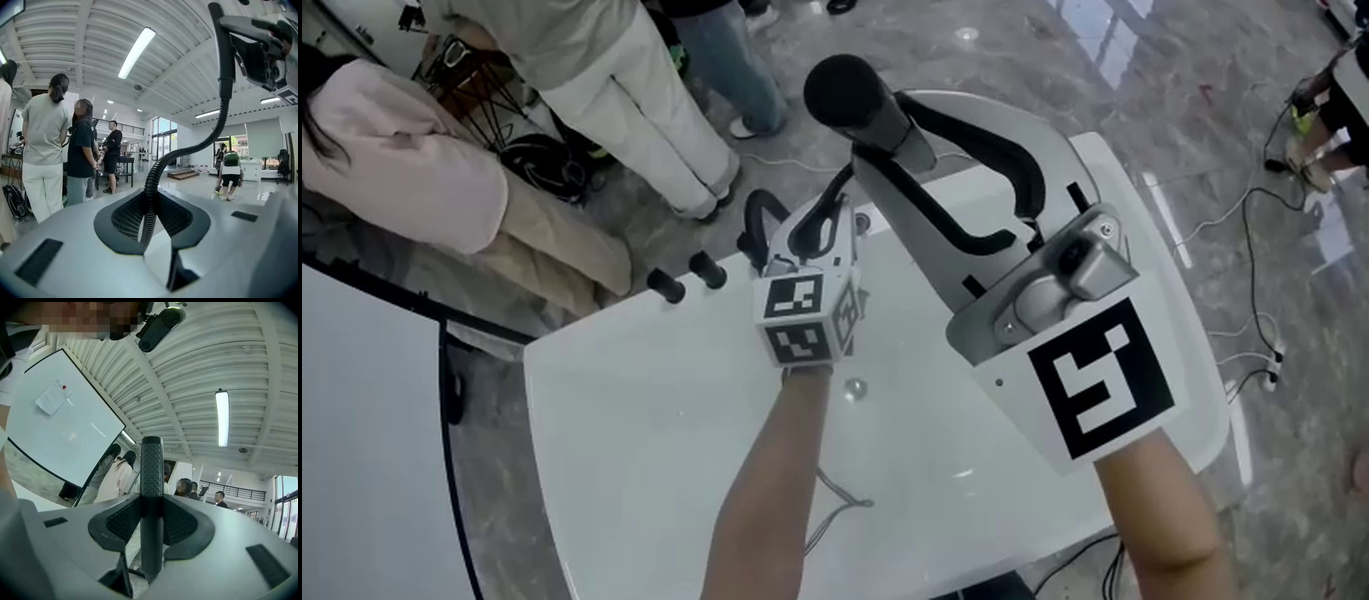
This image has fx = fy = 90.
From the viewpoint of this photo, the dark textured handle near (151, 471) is 0.096m away.
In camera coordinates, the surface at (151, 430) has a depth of 2.866m.
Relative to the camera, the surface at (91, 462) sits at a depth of 0.815m.
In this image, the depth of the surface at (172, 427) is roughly 2.329m.
